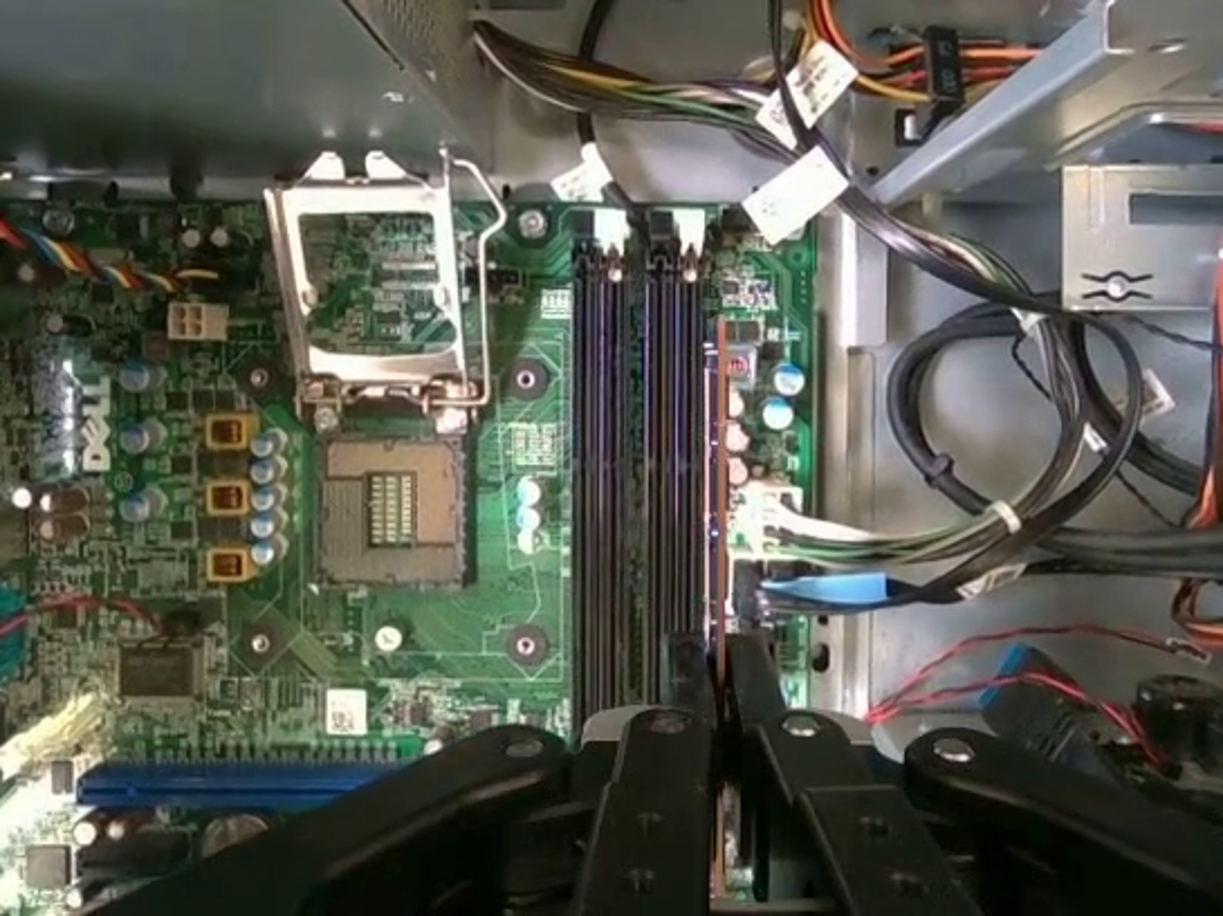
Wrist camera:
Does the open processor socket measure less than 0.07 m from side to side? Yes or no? Yes
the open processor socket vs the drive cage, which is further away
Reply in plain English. The open processor socket.
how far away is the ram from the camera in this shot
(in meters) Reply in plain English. The ram sits about 0.239 m away.
